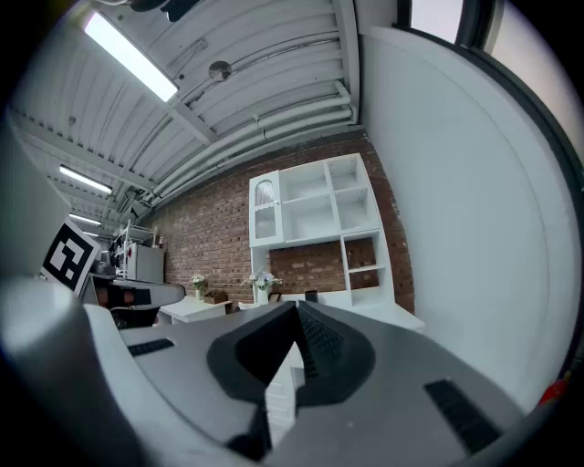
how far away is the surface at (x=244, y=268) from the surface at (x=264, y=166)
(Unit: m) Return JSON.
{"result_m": 1.25}
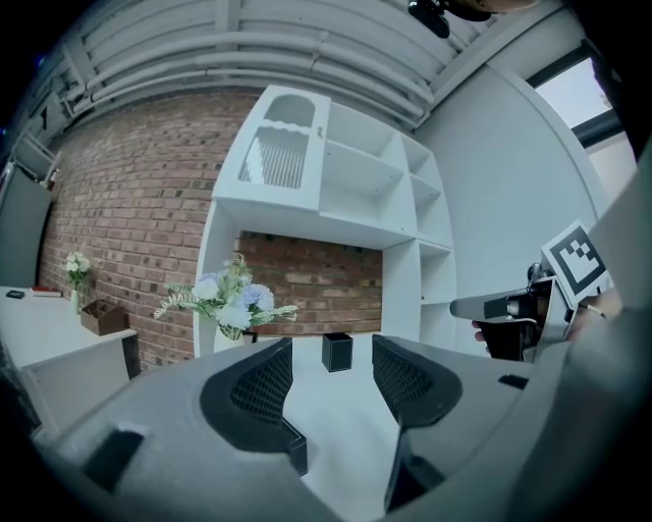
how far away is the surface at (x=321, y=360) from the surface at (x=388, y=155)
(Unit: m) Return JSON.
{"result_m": 1.05}
